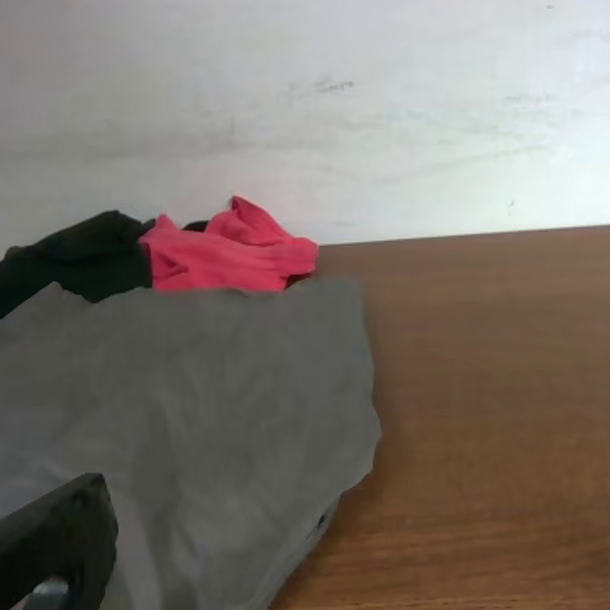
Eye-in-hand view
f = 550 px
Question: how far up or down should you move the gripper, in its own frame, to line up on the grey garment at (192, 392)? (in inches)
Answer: down 5.0 inches

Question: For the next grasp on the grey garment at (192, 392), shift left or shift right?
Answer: left

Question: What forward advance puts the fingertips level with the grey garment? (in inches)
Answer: about 8.4 inches

